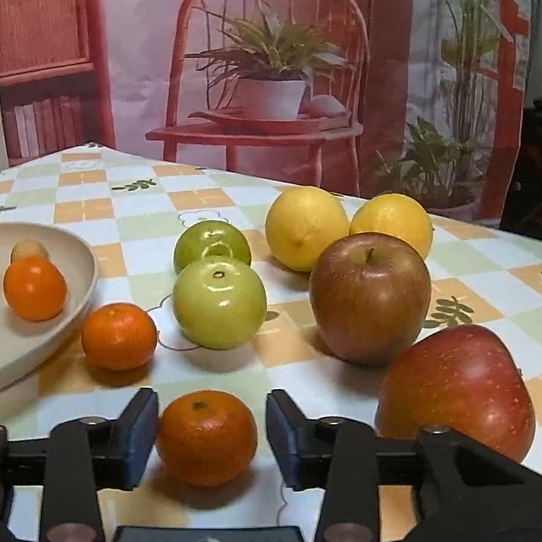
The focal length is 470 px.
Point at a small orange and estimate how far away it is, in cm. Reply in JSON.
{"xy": [206, 445], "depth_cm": 15.6}
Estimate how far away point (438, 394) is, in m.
0.138
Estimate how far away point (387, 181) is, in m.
1.036
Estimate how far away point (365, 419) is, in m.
0.198
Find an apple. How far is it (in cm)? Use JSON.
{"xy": [371, 287], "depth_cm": 20.4}
